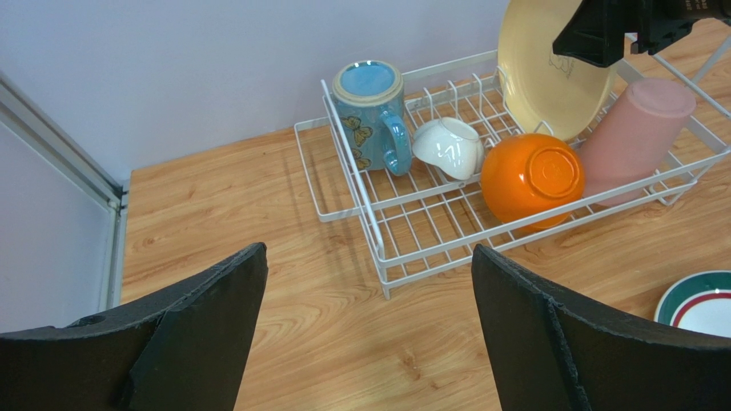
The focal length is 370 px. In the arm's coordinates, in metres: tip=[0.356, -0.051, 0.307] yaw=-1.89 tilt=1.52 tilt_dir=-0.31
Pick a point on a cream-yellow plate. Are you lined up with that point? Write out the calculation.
Cream-yellow plate: pixel (557, 89)
Spot straight below the gripper: (398, 397)
Error right in the picture: about 0.216 m
Error up in the picture: about 0.326 m
Picture right, in the arm's axes = (cos(yaw), sin(yaw)) = (cos(-1.89), sin(-1.89)) = (-0.314, -0.949)
Picture up, in the arm's axes = (-sin(yaw), cos(yaw)) = (0.949, -0.314)
Move = error right * picture right + error up * picture up = 0.216 * (-0.314, -0.949) + 0.326 * (0.949, -0.314) = (0.242, -0.307) m
Target = tip + move = (0.356, -0.051) + (0.242, -0.307) = (0.598, -0.358) m
Distance to move = sqrt(0.242^2 + (-0.307)^2) = 0.391 m
Lined up (within 0.02 m)? 0.391 >= 0.02, so no
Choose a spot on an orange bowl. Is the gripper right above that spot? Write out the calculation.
Orange bowl: pixel (531, 177)
Spot straight below the gripper: (398, 397)
Error right in the picture: about 0.150 m
Error up in the picture: about 0.184 m
Picture right, in the arm's axes = (cos(yaw), sin(yaw)) = (cos(-1.89), sin(-1.89)) = (-0.314, -0.949)
Picture up, in the arm's axes = (-sin(yaw), cos(yaw)) = (0.949, -0.314)
Move = error right * picture right + error up * picture up = 0.150 * (-0.314, -0.949) + 0.184 * (0.949, -0.314) = (0.128, -0.200) m
Target = tip + move = (0.356, -0.051) + (0.128, -0.200) = (0.484, -0.251) m
Distance to move = sqrt(0.128^2 + (-0.200)^2) = 0.237 m
Lined up (within 0.02 m)? 0.237 >= 0.02, so no
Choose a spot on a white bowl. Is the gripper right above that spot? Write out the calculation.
White bowl: pixel (448, 147)
Spot straight below the gripper: (398, 397)
Error right in the picture: about 0.071 m
Error up in the picture: about 0.246 m
Picture right, in the arm's axes = (cos(yaw), sin(yaw)) = (cos(-1.89), sin(-1.89)) = (-0.314, -0.949)
Picture up, in the arm's axes = (-sin(yaw), cos(yaw)) = (0.949, -0.314)
Move = error right * picture right + error up * picture up = 0.071 * (-0.314, -0.949) + 0.246 * (0.949, -0.314) = (0.211, -0.145) m
Target = tip + move = (0.356, -0.051) + (0.211, -0.145) = (0.567, -0.196) m
Distance to move = sqrt(0.211^2 + (-0.145)^2) = 0.256 m
Lined up (within 0.02 m)? 0.256 >= 0.02, so no
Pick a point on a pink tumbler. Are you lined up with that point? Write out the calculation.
Pink tumbler: pixel (628, 144)
Spot straight below the gripper: (398, 397)
Error right in the picture: about 0.249 m
Error up in the picture: about 0.209 m
Picture right, in the arm's axes = (cos(yaw), sin(yaw)) = (cos(-1.89), sin(-1.89)) = (-0.314, -0.949)
Picture up, in the arm's axes = (-sin(yaw), cos(yaw)) = (0.949, -0.314)
Move = error right * picture right + error up * picture up = 0.249 * (-0.314, -0.949) + 0.209 * (0.949, -0.314) = (0.120, -0.302) m
Target = tip + move = (0.356, -0.051) + (0.120, -0.302) = (0.476, -0.353) m
Distance to move = sqrt(0.120^2 + (-0.302)^2) = 0.325 m
Lined up (within 0.02 m)? 0.325 >= 0.02, so no
